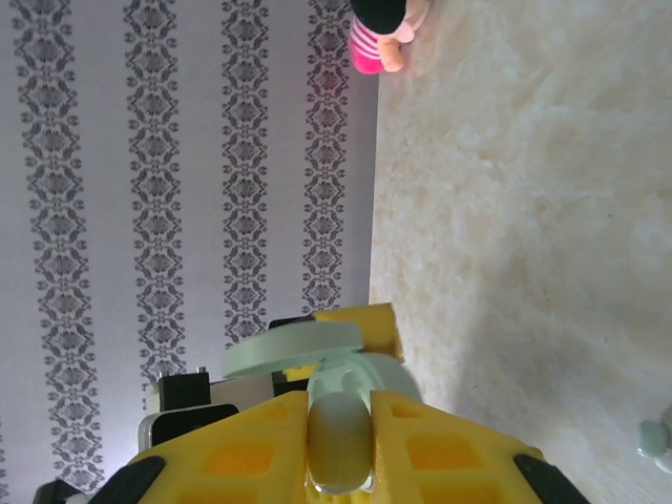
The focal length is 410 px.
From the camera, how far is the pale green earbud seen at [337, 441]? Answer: Depth: 8.2 cm.
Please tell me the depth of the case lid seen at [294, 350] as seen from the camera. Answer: The camera is 11.6 cm from the case lid seen at [294, 350].
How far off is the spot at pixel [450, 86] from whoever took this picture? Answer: 44.8 cm, roughly.
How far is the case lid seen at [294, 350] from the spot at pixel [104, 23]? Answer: Looks like 66.4 cm.
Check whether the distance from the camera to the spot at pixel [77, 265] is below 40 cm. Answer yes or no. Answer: no
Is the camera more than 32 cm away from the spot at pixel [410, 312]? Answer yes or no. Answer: yes
